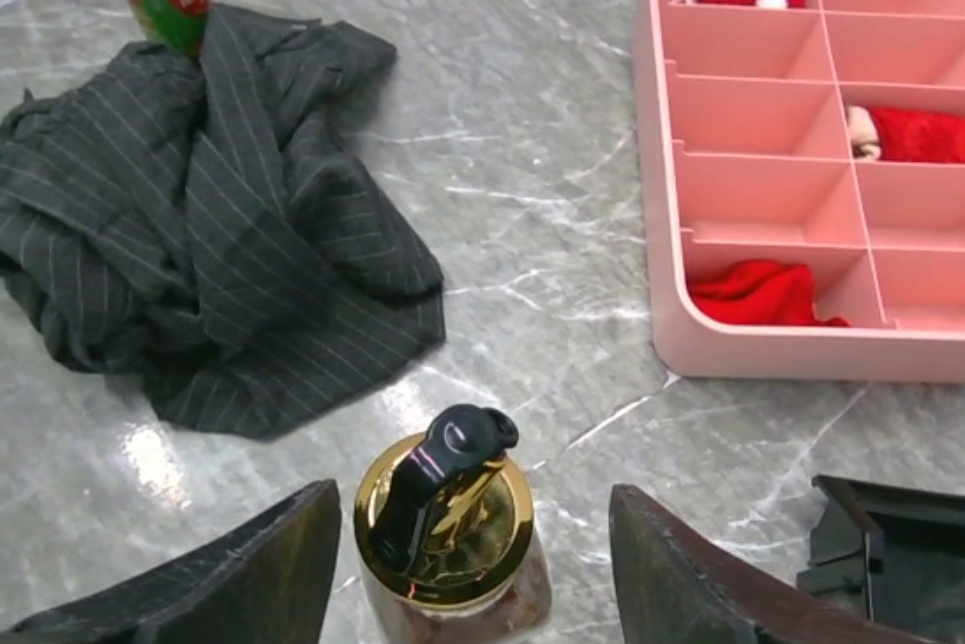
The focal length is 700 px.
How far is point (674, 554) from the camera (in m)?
0.100
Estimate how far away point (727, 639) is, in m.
0.074
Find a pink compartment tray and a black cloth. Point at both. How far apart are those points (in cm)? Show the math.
Pink compartment tray: at (927, 253), depth ≈ 39.0 cm
Black cloth: at (177, 217), depth ≈ 34.4 cm
Difference across the image ≈ 40.4 cm
Depth difference = 39.0 − 34.4 = 4.6 cm
Straight-line distance = √(difference across the image² + depth difference²) = √(40.4² + 4.6²) = 40.7 cm
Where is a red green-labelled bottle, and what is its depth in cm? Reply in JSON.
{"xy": [173, 18], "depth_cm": 44.1}
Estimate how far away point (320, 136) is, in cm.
40.2
